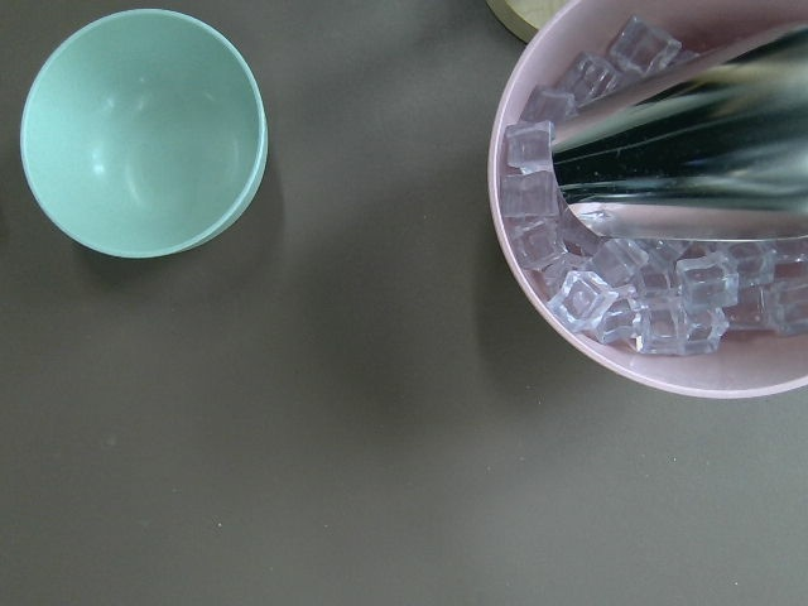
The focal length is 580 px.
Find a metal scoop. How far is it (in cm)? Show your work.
Location: (695, 152)
Opposite edges: (680, 66), (680, 237)
Size in pixels = 237 − 66 = 171 px
Physical size ≈ 7.9 cm
Depth = focal length × physical size / size in pixels = 580 × 7.9 / 171 = 26.8 cm
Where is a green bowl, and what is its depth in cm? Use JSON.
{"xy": [144, 129], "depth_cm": 35.6}
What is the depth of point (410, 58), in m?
0.362
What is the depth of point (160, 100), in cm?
35.4
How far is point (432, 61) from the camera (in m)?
0.362
